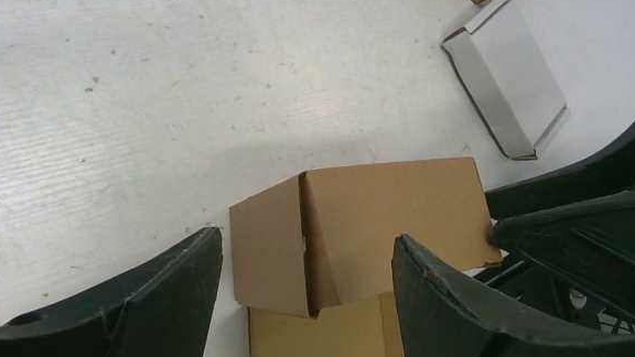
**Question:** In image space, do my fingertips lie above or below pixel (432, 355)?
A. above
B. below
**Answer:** A

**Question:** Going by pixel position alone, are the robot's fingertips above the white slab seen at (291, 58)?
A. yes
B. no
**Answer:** B

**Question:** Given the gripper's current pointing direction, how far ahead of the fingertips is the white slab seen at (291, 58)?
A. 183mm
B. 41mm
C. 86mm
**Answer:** A

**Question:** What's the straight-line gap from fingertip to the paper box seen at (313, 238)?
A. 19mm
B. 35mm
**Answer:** B

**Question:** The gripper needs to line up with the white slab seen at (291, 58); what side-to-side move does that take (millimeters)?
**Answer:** 18mm left.

